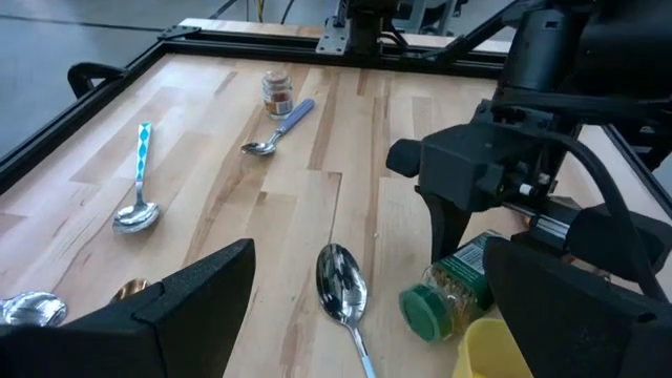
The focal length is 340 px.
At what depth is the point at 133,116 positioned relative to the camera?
0.478m

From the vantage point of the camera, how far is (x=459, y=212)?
0.264 metres

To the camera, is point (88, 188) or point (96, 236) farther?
point (88, 188)

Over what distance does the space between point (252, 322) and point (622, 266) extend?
0.249m

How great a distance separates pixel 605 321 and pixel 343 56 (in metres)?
0.594

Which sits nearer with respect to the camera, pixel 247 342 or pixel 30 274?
pixel 247 342

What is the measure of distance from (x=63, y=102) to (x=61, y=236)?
7.654 ft

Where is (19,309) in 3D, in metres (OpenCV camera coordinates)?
(-0.257, 0.094, 0.271)

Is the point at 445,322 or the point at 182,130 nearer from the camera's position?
the point at 445,322

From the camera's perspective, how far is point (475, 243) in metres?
0.284

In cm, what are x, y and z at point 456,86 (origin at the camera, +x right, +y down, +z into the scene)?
(19.5, -17.6, 56.3)

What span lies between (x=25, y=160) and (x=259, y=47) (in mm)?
384

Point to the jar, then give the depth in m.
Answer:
[446, 294], 0.249 m

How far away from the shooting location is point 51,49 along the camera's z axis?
256.2 centimetres

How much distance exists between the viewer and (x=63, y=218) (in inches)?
13.52

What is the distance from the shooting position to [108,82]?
51.2cm

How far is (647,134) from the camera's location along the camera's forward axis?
0.610 meters

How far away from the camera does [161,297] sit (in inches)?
2.65
